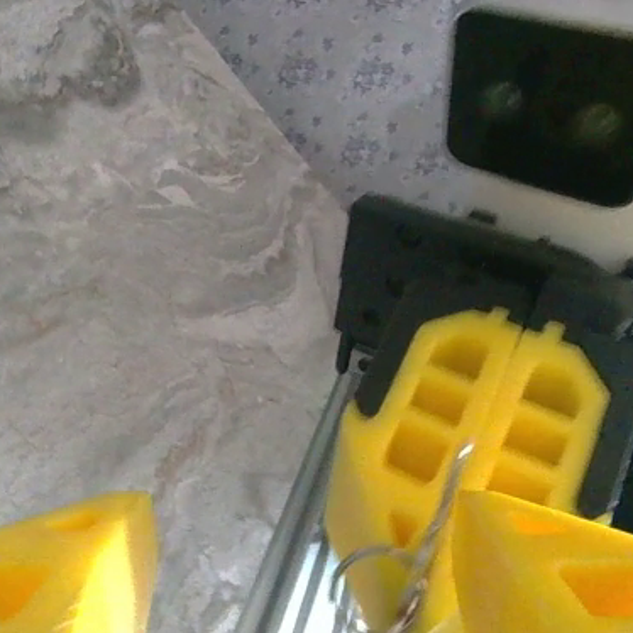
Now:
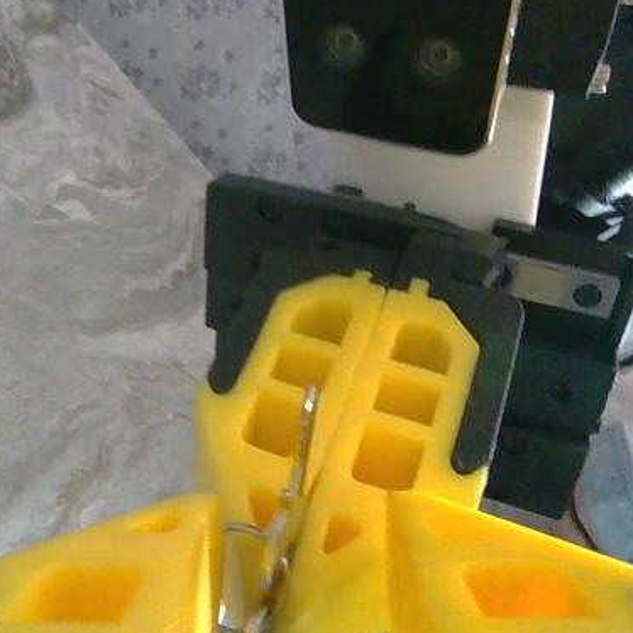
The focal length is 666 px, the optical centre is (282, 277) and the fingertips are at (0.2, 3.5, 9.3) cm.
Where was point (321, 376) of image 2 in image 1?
[458, 408]
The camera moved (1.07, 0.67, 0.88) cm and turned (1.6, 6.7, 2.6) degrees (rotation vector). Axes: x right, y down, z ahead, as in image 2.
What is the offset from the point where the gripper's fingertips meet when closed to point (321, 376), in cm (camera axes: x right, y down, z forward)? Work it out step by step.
Same point in image 1: (458, 408)
Lens distortion: small
Corrected for the turn = (458, 408) rotated by (-1.6, -6.7, -2.6) degrees = (384, 418)
Parallax in x = 384 − 321 = 63 px
Pixels from centre = 384 − 282 = 102 px
Depth = (focal length × move right − pixels from centre × move ahead) ÷ parallax = (666 × 1.07 − 102 × 0.88) ÷ 63 = (712.62 − 89.76) ÷ 63 = 622.86 ÷ 63 = 9.9 cm
Right of the camera = (x − centre x) × depth ÷ focal length = (321 − 282) × 9.9 ÷ 666 = 0.6 cm
Down from the camera = (y − centre y) × depth ÷ focal length = (376 − 277) × 9.9 ÷ 666 = 1.5 cm
From the fingertips = (right, down, depth) − fingertips = (0.6, 1.5, 9.9) − (0.2, 3.5, 9.3) = (0.4, -2.0, 0.6) cm
Between the fingers? maybe
